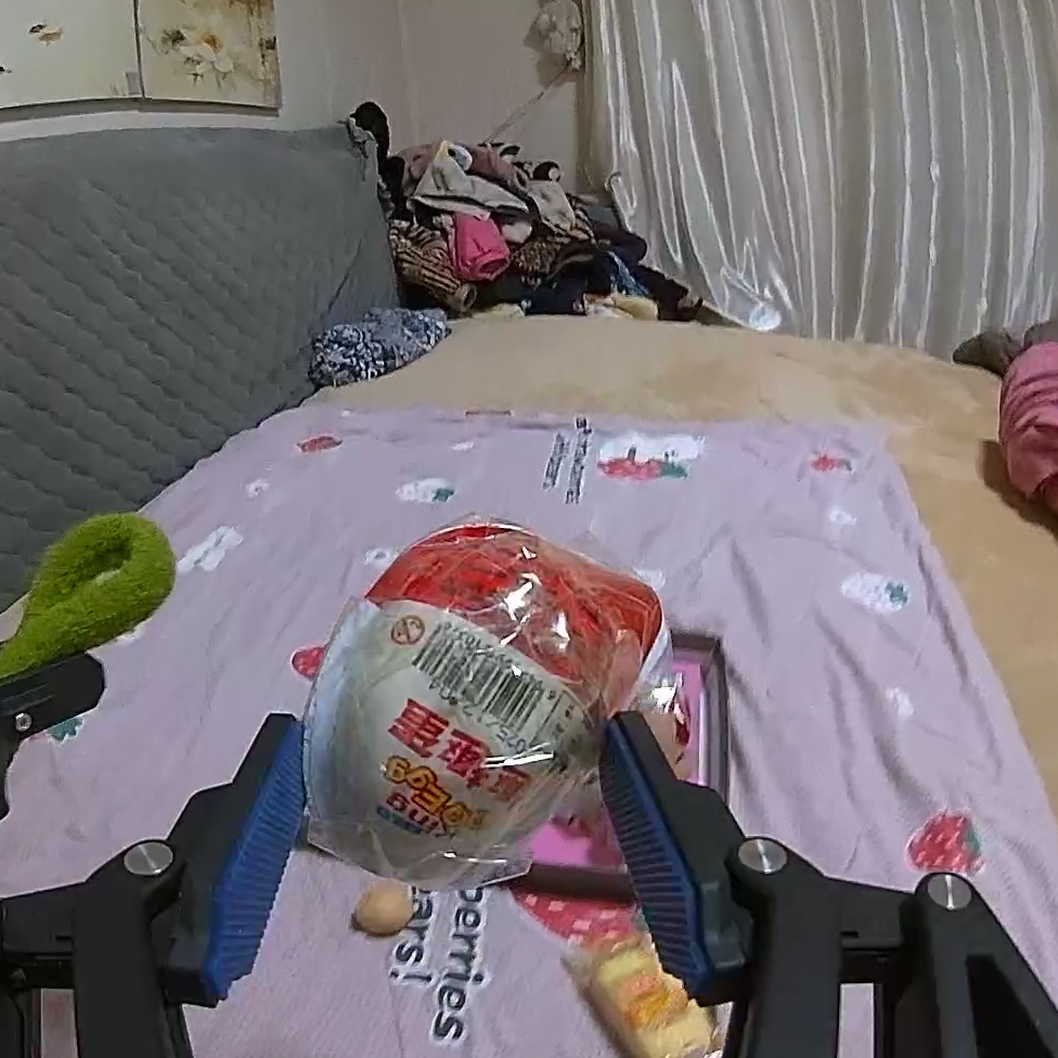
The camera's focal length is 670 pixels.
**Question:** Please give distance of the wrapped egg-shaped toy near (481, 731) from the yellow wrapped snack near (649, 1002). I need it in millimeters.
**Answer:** 281 millimeters

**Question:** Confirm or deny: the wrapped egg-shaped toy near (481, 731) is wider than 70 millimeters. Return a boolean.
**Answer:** false

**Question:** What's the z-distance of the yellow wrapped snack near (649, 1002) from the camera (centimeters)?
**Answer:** 27.2 centimeters

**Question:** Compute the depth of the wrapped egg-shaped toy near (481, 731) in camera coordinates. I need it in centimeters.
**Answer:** 9.7 centimeters

